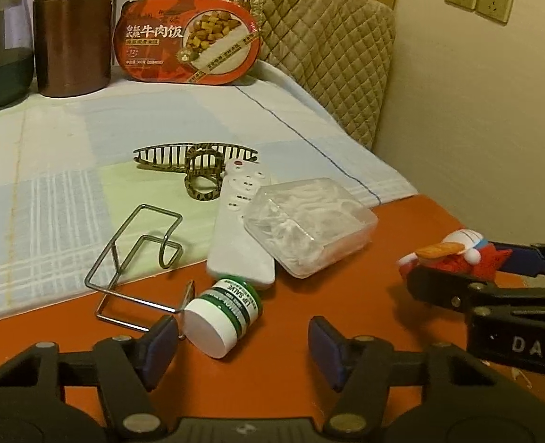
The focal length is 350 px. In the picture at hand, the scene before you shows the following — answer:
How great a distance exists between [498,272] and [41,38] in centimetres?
57.6

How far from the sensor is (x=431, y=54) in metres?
0.732

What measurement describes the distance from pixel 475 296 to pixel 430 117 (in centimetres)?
77.9

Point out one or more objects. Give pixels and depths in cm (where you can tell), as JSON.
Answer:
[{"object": "white remote", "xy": [240, 225], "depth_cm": 22.6}, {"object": "checked cloth", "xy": [19, 220], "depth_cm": 21.1}, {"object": "green-and-white lip salve jar", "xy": [226, 314], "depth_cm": 15.9}, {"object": "bent wire holder", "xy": [134, 262]}, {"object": "brown flask", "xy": [73, 26], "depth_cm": 34.3}, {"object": "orange meal box", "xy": [191, 40], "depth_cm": 44.1}]

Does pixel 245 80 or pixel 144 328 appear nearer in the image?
pixel 144 328

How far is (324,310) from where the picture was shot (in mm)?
208

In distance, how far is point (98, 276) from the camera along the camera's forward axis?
0.630 feet

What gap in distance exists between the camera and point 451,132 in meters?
0.755

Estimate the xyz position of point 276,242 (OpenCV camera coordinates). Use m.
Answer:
(0.003, 0.013, 0.209)

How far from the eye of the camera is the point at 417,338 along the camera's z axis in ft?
0.663

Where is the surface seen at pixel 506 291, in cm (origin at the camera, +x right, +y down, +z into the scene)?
(10.1, 2.8, 12.5)

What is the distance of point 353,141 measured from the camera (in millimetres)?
405

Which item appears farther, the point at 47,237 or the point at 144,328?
the point at 47,237

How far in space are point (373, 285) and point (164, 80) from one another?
1.308 ft

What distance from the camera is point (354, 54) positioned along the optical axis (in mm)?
692

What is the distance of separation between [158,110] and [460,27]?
70.6 cm

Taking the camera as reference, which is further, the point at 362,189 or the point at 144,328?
the point at 362,189

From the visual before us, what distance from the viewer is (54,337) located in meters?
0.154
